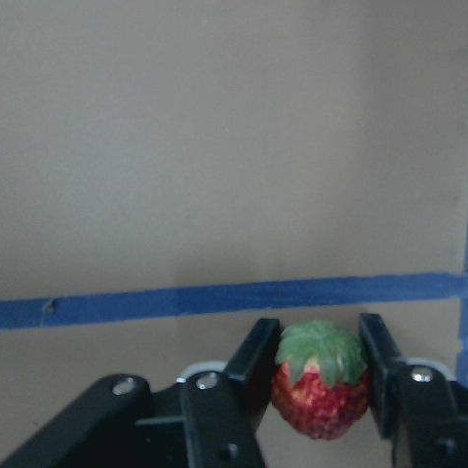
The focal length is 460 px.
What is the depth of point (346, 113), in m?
0.136
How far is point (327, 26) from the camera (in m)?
0.130
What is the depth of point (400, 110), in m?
0.138
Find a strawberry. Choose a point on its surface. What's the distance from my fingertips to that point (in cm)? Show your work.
Where the fingertips would meet: at (316, 343), depth ≈ 15.9 cm
Strawberry: at (320, 382), depth ≈ 12.5 cm
Forward = object depth - fingertip depth = 12.5 - 15.9 = -3.4 cm
Right of the fingertips ≈ -0.1 cm
Down from the fingertips ≈ 0.2 cm
Distance = √(forward² + right² + down²) = √((-3.4)² + (-0.1)² + 0.2²) = 3.4 cm
